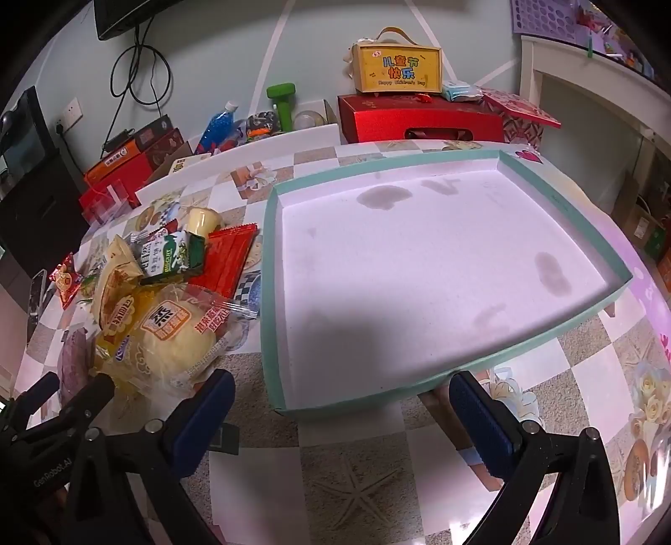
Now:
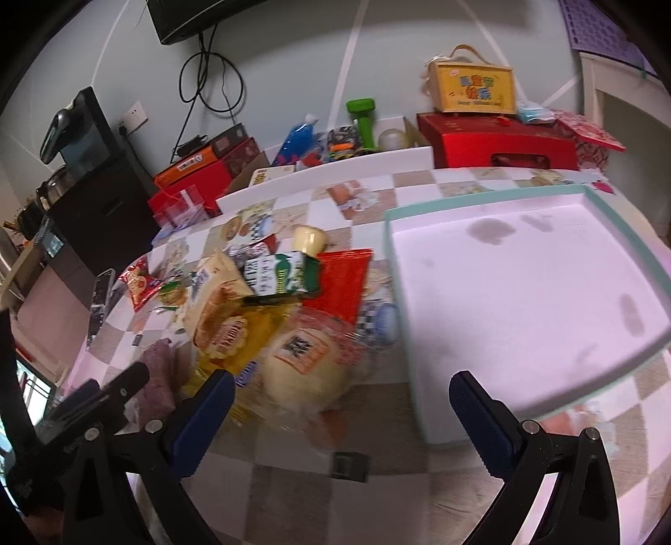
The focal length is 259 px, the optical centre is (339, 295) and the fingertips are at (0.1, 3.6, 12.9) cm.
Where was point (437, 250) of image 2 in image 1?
[323, 220]
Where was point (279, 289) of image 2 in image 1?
[166, 268]
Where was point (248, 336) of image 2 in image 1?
[135, 312]
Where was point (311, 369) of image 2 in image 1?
[171, 335]
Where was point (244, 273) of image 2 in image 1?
[140, 256]
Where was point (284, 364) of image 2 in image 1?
[148, 332]
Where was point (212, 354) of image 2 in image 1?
[105, 332]
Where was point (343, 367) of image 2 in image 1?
[204, 333]
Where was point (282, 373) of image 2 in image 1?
[149, 341]
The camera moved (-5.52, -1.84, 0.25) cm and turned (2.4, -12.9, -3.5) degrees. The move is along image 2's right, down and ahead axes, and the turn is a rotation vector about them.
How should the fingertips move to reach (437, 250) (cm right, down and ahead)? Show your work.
Match in image 1: (323, 220)
Lens distortion: too large to triangulate
Estimated depth ≈ 24.5 cm
Right of the camera ≈ 9.8 cm
Down from the camera ≈ -4.5 cm
From the fingertips = (right, down, depth) - fingertips = (9.8, -4.5, 24.5) - (0.1, 3.6, 12.9) = (9.7, -8.1, 11.6) cm
Between the fingers? no
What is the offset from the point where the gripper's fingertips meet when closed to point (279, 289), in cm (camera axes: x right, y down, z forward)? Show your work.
Match in image 1: (166, 268)
Lens distortion: too large to triangulate
Estimated depth ≈ 22.3 cm
Right of the camera = (x - centre x) · depth / focal length = (279 - 339) · 22.3 / 259 = -5.2 cm
Down from the camera = (y - centre y) · depth / focal length = (289 - 295) · 22.3 / 259 = -0.5 cm
From the fingertips = (right, down, depth) - fingertips = (-5.2, -0.5, 22.3) - (0.1, 3.6, 12.9) = (-5.3, -4.1, 9.4) cm
Between the fingers? no
